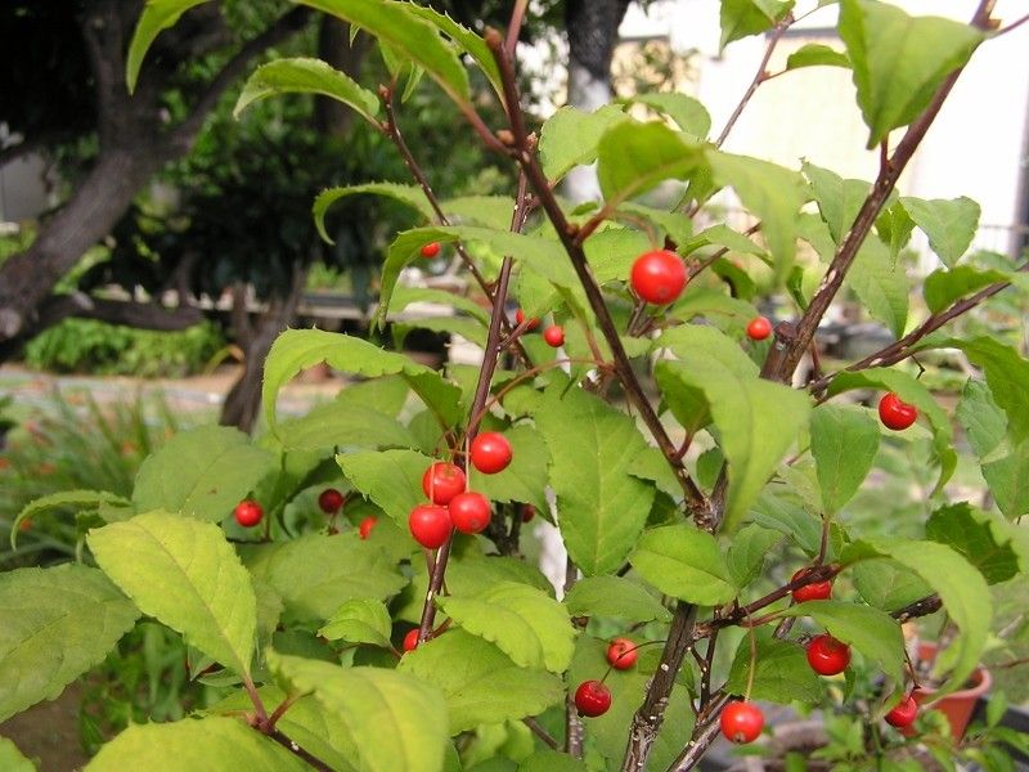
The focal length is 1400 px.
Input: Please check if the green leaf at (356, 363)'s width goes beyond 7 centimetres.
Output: Nope
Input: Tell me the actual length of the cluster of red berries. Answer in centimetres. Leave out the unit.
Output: 3.5
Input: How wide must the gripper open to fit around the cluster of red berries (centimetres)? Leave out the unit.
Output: 2.1
